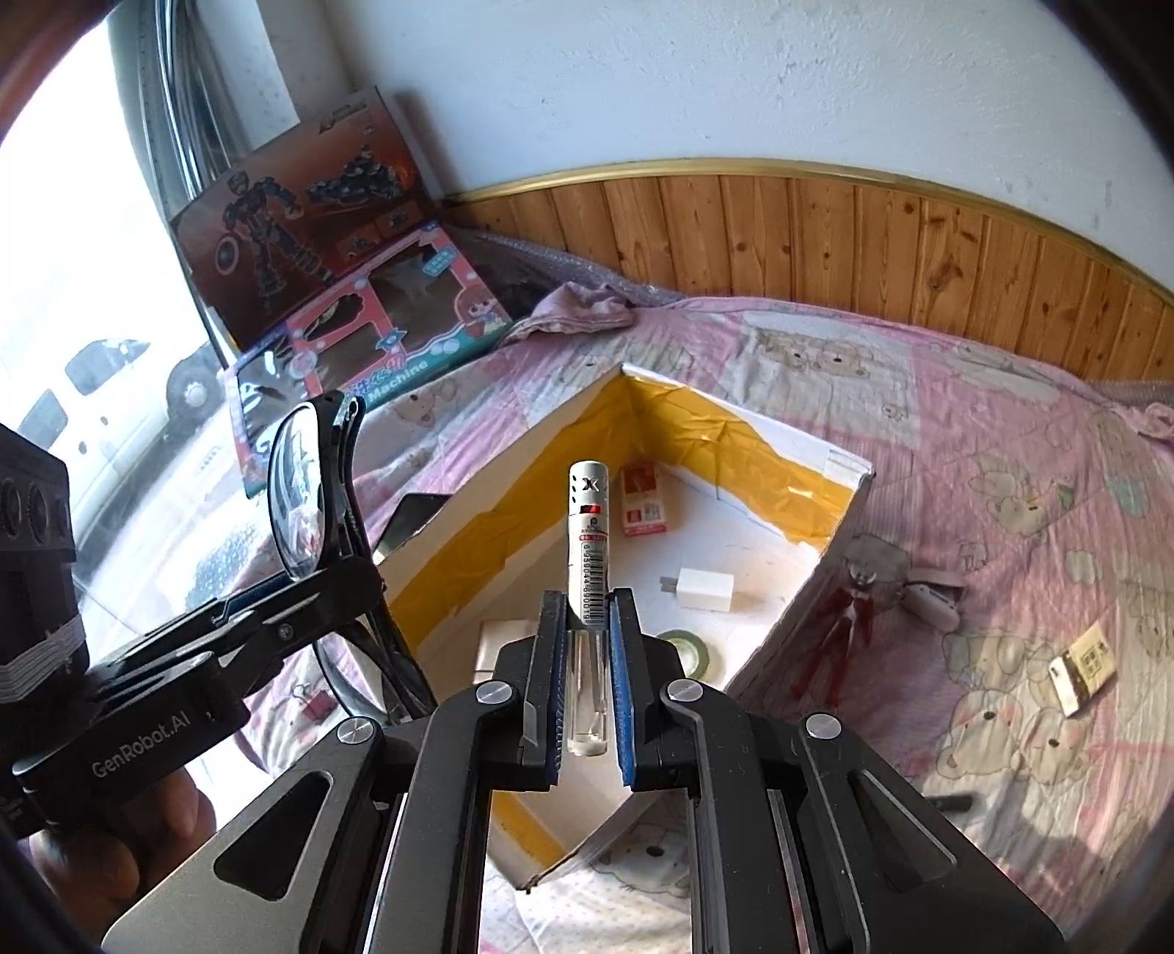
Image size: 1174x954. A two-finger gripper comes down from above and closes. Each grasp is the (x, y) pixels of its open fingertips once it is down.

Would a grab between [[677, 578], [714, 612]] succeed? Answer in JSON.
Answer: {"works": false, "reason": "finger_hits_object"}

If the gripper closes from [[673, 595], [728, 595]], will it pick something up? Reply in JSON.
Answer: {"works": false, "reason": "finger_hits_object"}

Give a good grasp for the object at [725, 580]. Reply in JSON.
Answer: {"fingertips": [[704, 635], [714, 561]]}

